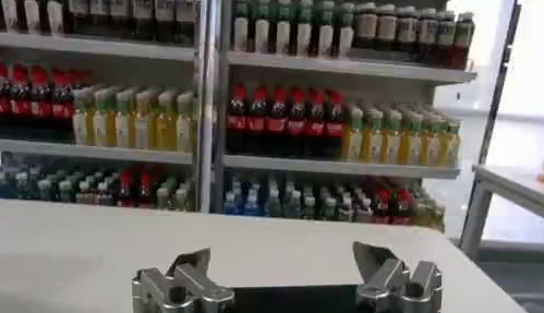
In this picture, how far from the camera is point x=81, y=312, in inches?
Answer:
Roughly 14 in from the viewpoint.
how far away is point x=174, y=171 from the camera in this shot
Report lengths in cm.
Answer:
The camera is 153 cm from point x=174, y=171.
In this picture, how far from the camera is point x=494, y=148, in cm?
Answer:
Somewhere near 201 cm.
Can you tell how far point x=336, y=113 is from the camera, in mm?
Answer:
It's about 1320 mm away.
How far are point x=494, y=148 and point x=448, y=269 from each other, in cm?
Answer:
Just about 183 cm.
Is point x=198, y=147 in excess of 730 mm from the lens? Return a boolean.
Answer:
true
